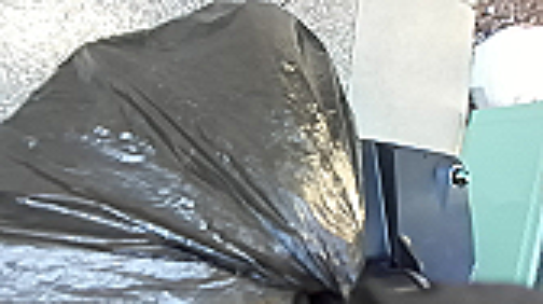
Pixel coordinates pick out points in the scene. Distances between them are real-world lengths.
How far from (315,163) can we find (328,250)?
0.041 meters

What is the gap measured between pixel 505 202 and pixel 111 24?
1.245m

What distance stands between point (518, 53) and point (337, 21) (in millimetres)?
835

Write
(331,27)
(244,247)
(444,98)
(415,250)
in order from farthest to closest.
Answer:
(444,98) → (331,27) → (415,250) → (244,247)

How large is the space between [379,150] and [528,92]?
0.919 metres

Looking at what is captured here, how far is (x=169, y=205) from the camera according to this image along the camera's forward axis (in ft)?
0.430

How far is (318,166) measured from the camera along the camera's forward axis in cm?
14.4

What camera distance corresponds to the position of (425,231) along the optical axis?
644 millimetres

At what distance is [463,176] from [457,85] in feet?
2.070

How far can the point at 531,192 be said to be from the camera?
89.4 centimetres

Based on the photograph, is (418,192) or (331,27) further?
(331,27)

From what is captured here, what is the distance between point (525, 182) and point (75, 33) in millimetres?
1302

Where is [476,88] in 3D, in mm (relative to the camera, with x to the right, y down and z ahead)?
(878, -270, 1252)

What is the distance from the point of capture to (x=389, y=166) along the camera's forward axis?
25.42 inches

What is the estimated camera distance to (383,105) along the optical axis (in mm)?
1005

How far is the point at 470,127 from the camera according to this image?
1.101m

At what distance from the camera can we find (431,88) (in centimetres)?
110.1

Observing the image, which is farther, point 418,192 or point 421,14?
point 421,14

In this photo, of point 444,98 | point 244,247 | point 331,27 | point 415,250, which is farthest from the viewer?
point 444,98

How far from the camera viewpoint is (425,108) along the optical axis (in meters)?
1.085

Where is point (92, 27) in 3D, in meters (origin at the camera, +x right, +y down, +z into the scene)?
(-0.405, -0.281, 0.661)

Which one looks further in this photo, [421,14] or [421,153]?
[421,14]

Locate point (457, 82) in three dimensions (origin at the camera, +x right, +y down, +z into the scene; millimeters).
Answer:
(736, -276, 1160)
